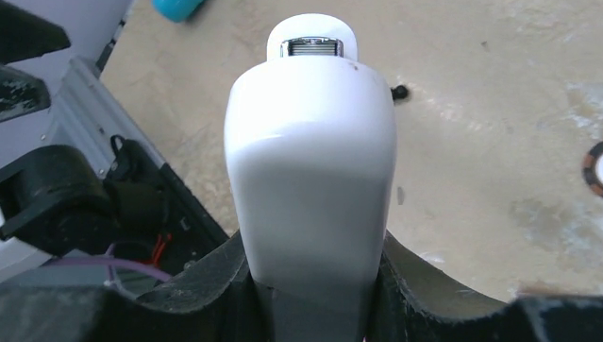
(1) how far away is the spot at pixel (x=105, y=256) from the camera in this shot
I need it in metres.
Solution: 0.445 metres
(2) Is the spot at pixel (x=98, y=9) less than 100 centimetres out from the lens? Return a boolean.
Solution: True
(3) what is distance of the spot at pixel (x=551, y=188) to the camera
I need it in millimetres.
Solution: 256 millimetres
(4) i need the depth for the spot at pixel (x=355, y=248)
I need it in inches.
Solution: 3.1 inches
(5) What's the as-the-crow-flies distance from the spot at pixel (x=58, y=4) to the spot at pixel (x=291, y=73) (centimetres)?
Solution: 60.4 centimetres
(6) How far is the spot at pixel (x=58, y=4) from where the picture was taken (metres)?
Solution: 0.538 metres
